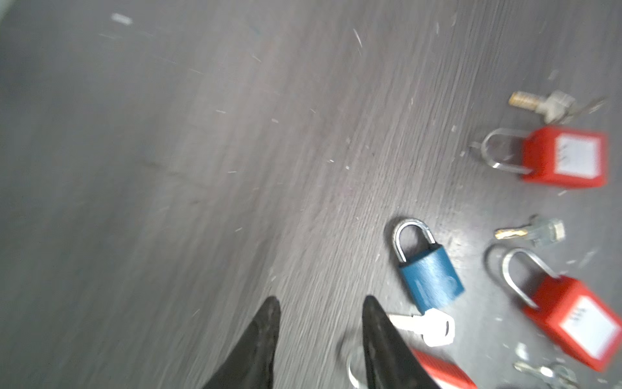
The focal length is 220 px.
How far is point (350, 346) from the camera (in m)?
0.168
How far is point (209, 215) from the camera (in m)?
0.178
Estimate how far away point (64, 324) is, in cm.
16.8
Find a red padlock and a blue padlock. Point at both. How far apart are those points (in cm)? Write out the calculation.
Red padlock: pixel (577, 324), depth ≈ 15.1 cm
Blue padlock: pixel (428, 272), depth ≈ 16.0 cm
Difference across the image ≈ 10.4 cm
Depth difference = 16.0 - 15.1 = 0.9 cm
Straight-line distance = √(difference across the image² + depth difference²) = √(10.4² + 0.9²) = 10.4 cm
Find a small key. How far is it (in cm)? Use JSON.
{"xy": [435, 324], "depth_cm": 16.9}
